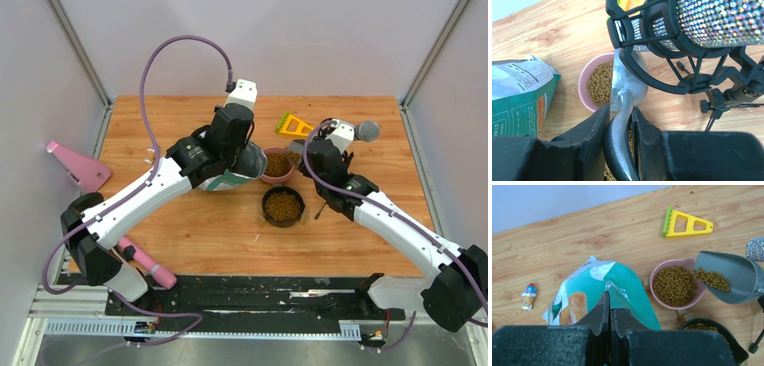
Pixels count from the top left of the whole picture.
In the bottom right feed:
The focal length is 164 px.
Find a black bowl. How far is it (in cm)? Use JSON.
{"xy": [732, 340], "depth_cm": 33.8}
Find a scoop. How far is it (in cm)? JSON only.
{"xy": [738, 284], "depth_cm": 26.4}
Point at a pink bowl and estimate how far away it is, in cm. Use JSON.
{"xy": [654, 275], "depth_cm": 42.8}
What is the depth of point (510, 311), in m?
0.51
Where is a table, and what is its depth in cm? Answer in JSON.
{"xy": [561, 241], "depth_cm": 56.3}
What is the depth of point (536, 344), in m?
0.03
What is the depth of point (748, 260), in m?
0.25
